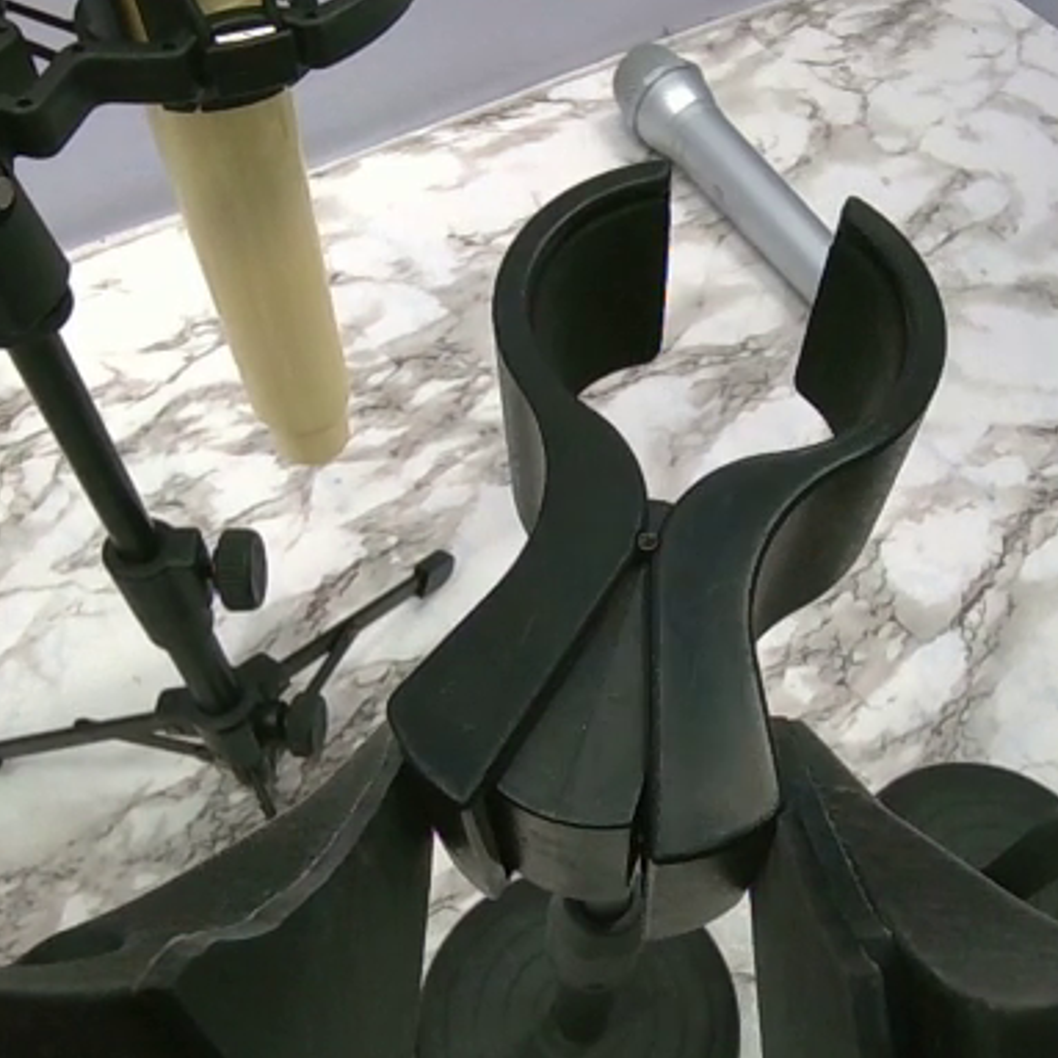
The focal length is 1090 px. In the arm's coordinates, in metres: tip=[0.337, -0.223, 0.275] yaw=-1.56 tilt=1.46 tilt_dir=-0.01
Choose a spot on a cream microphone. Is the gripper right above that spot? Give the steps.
Cream microphone: at (238, 172)
Where the gripper would land: (613, 749)
Offset right in the image ≈ -0.089 m
Offset up in the image ≈ 0.162 m
Image right, in the arm's axes = (cos(yaw), sin(yaw)) = (cos(-1.56), sin(-1.56)) = (0.011, -1.000)
Image up, in the arm's axes = (-sin(yaw), cos(yaw)) = (1.000, 0.011)
Move = offset right × image right + offset up × image up = -0.089 × (0.011, -1.000) + 0.162 × (1.000, 0.011) = (0.161, 0.091) m
Target = tip + move = (0.337, -0.223) + (0.161, 0.091) = (0.498, -0.132) m
Length of the move = √(0.161² + 0.091²) = 0.185 m
Lined up (within 0.02 m)? 0.185 ≥ 0.02, so no
